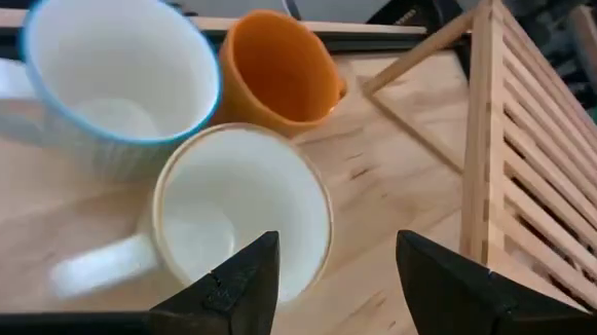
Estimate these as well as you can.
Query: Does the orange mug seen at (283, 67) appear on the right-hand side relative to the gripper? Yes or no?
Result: No
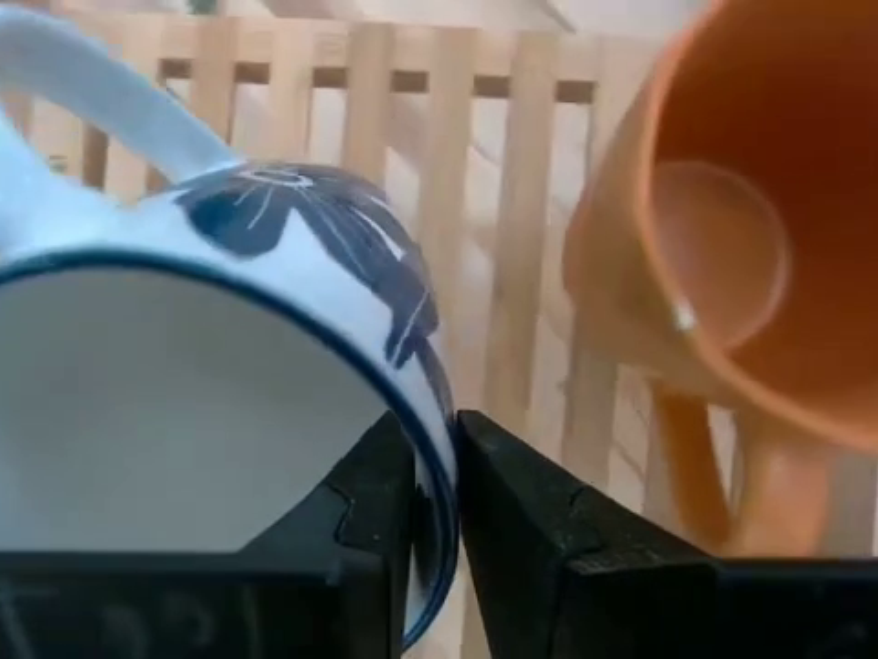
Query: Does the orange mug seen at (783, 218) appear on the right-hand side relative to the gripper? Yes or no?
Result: Yes
